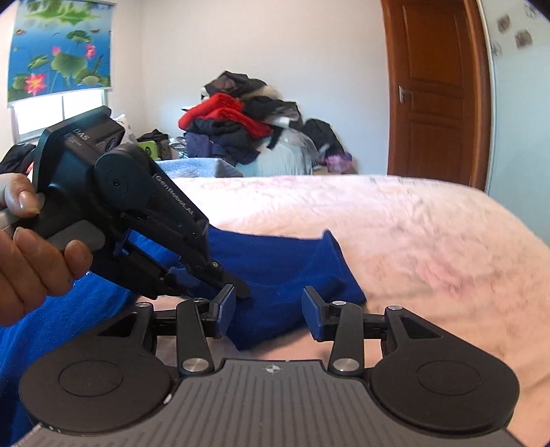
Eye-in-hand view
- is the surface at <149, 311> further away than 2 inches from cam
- yes
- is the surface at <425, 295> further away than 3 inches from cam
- yes
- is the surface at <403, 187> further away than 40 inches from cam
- no
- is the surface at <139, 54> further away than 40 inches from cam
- yes
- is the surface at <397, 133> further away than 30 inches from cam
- yes
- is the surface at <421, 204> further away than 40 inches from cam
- no
